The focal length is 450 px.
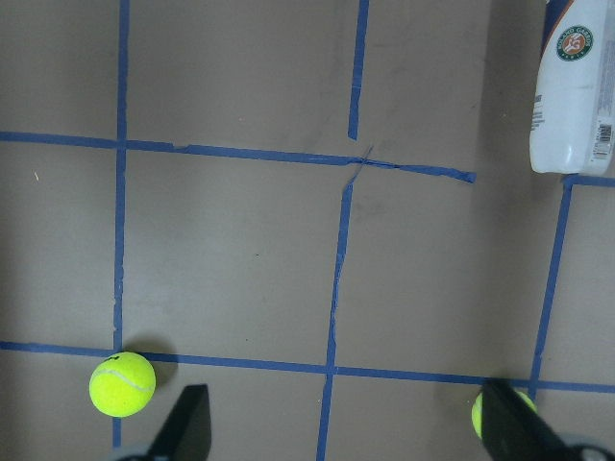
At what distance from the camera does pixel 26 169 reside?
1.565 ft

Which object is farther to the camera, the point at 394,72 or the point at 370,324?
the point at 370,324

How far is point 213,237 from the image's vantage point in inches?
19.22

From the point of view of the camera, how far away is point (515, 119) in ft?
1.536

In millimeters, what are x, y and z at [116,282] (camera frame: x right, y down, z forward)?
(-214, 56, 497)

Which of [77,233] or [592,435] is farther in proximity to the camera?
[592,435]

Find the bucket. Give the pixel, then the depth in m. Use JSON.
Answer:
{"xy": [577, 95], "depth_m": 0.400}

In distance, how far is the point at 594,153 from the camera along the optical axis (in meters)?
0.404

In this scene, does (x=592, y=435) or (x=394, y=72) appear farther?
(x=592, y=435)

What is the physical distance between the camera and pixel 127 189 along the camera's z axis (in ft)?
1.576

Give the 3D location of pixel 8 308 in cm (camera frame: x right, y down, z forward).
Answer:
(-34.0, 8.7, 50.2)

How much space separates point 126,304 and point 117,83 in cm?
24.0

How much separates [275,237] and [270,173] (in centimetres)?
7.0

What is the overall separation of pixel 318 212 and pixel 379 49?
0.179 meters

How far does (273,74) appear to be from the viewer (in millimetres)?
461

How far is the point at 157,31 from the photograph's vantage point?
455 millimetres

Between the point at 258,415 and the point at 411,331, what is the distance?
203mm

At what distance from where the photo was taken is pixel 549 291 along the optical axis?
497 mm
